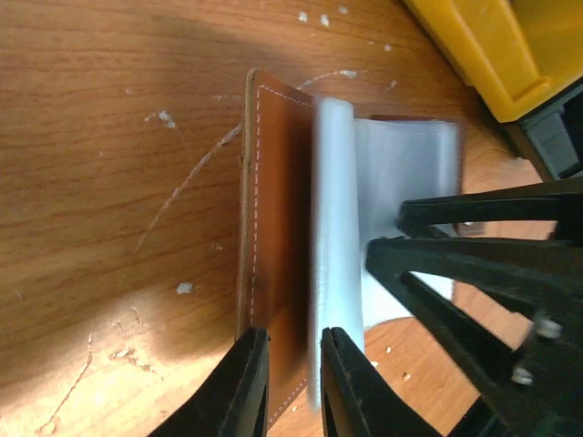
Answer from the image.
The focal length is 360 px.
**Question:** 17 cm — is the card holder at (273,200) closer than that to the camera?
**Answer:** yes

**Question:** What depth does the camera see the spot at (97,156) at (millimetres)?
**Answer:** 101 mm

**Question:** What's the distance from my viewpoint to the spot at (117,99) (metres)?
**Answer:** 0.102 m

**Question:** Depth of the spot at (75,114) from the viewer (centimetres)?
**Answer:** 9.6 cm

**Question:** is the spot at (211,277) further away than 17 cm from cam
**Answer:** no

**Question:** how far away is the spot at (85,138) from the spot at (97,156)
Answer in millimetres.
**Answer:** 6 mm

